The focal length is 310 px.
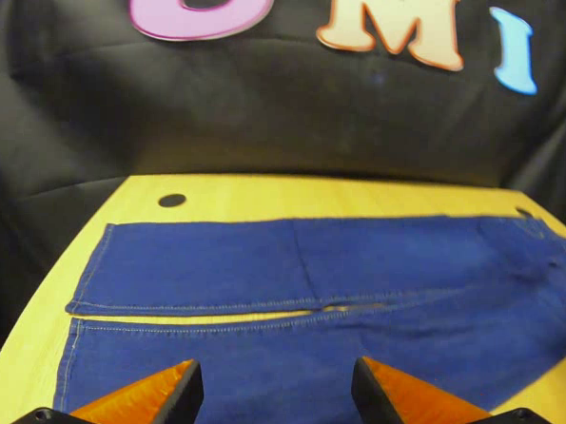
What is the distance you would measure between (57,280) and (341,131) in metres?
0.499

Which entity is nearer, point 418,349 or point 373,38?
point 418,349

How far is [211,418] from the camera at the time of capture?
0.548ft

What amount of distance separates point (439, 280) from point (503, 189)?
0.497 metres

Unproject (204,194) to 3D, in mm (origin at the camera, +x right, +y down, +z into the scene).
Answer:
(-125, -34, 477)

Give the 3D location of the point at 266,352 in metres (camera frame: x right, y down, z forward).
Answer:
(-0.013, 0.130, 0.225)

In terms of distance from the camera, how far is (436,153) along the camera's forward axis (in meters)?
0.545

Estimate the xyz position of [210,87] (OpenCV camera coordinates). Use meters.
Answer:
(-0.117, -0.234, 0.454)

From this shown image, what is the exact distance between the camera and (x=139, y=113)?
18.46 inches

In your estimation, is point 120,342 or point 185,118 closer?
point 120,342

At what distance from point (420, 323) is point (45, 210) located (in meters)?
0.706

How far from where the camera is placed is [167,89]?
449mm

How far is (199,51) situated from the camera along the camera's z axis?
1.354ft

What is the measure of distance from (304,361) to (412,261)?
197mm

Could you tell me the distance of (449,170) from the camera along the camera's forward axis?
57.2cm

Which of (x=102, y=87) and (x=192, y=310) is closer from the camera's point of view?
(x=192, y=310)

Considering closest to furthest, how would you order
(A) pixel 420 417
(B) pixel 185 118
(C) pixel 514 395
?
1. (A) pixel 420 417
2. (C) pixel 514 395
3. (B) pixel 185 118

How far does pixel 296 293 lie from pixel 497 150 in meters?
0.584

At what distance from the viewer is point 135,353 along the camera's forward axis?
0.211 metres

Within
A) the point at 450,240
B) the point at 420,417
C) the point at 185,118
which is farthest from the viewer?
the point at 185,118

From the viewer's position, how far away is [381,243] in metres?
0.370

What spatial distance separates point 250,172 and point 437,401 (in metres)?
0.517

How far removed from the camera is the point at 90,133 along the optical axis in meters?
0.473
